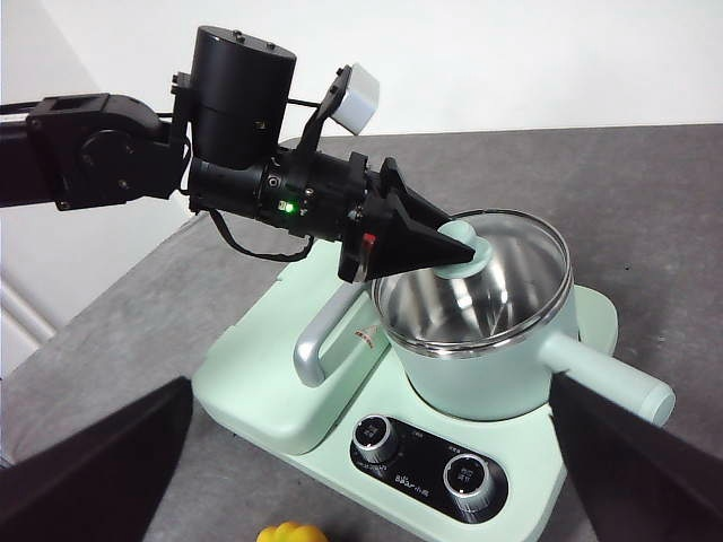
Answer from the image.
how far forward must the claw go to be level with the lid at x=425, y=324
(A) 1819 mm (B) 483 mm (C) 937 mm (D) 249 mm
(D)
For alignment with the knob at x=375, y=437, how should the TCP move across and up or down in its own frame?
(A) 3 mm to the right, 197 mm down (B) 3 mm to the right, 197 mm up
(A)
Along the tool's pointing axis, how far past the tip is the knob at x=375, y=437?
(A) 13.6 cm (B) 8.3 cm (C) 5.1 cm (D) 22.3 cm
(D)
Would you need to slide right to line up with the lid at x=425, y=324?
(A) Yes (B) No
(A)
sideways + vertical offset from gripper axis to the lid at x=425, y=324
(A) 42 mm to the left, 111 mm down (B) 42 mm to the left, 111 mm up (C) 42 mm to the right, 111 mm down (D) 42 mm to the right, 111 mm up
(C)
